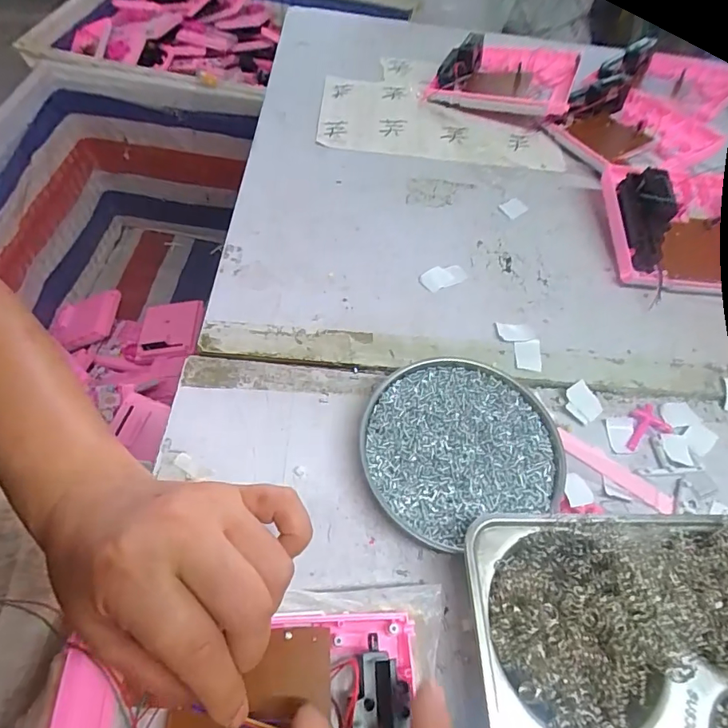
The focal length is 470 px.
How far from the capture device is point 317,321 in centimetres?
38.2

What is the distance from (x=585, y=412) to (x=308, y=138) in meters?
0.387

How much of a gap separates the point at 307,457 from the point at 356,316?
0.125 m

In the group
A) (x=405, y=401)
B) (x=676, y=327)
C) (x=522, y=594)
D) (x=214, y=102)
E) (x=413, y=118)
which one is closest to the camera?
(x=522, y=594)

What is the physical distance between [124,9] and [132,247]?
605mm

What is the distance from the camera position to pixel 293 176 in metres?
0.468

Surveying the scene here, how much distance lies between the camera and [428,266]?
1.392 ft

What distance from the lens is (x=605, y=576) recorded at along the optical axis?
261 mm

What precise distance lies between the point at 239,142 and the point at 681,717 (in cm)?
112.5

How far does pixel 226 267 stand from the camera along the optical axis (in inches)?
15.81

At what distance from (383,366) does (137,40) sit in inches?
46.47

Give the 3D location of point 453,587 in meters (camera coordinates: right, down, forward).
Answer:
(0.056, 0.138, 0.293)

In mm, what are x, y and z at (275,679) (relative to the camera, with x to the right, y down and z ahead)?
(-42, 150, 225)

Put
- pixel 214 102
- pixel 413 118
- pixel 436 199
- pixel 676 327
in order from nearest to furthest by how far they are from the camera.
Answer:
pixel 676 327, pixel 436 199, pixel 413 118, pixel 214 102

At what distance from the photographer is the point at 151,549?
7.12 inches

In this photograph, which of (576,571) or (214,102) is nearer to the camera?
(576,571)

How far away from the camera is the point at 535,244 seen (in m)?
0.454

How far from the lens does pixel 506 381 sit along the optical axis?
1.151ft

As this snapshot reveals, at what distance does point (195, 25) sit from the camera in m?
1.214

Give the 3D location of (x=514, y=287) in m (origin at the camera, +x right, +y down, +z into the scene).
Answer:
(0.136, -0.069, 0.427)

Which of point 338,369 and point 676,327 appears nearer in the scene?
point 338,369

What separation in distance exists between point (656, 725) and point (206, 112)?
1137 millimetres
